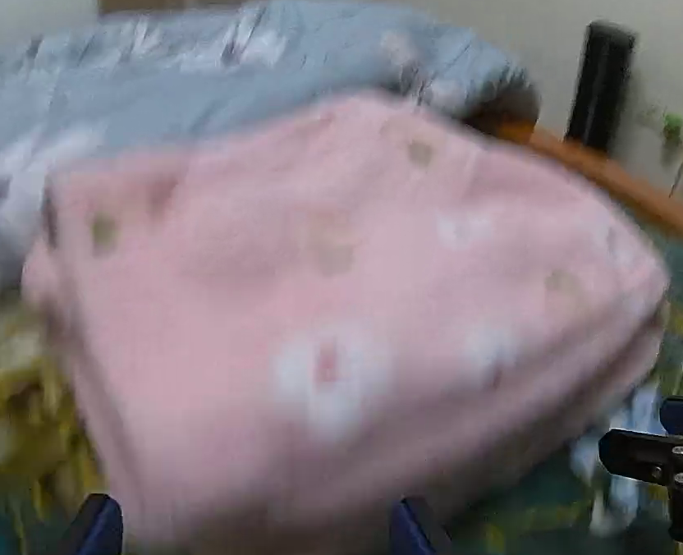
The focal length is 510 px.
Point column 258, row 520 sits 12 centimetres from the camera.
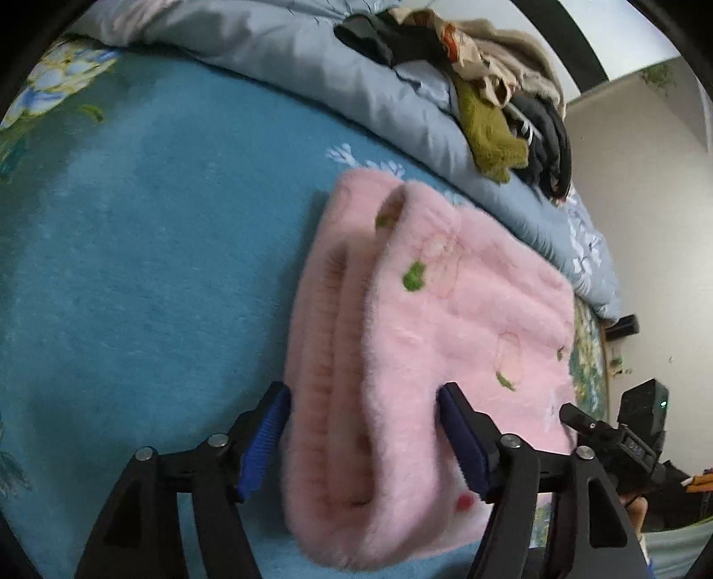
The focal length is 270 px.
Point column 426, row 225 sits 12 centimetres from the camera.
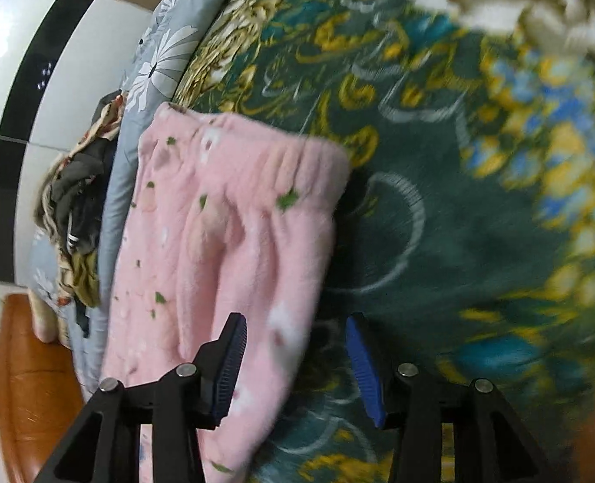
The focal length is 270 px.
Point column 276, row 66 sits 20 centimetres from the camera.
